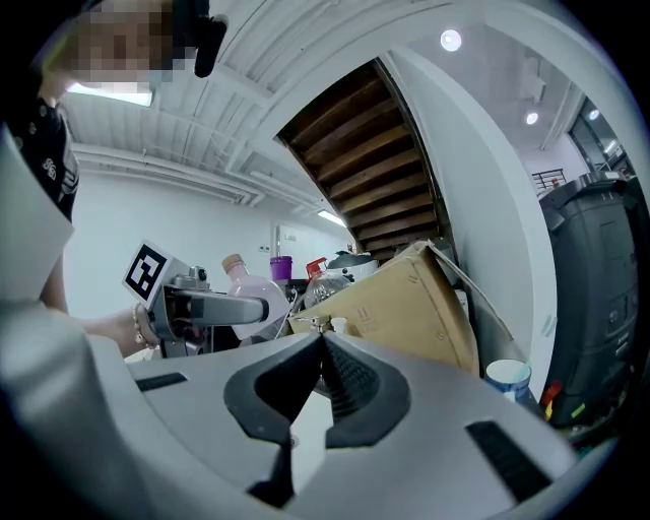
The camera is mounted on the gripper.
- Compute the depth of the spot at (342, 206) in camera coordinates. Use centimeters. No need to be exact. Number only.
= 215
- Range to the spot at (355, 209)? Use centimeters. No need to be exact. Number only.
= 210
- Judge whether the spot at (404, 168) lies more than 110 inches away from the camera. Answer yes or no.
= No.
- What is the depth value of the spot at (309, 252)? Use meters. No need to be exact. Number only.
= 3.42
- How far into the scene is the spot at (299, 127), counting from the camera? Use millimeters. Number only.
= 1455
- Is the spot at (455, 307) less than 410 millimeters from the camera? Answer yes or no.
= Yes.
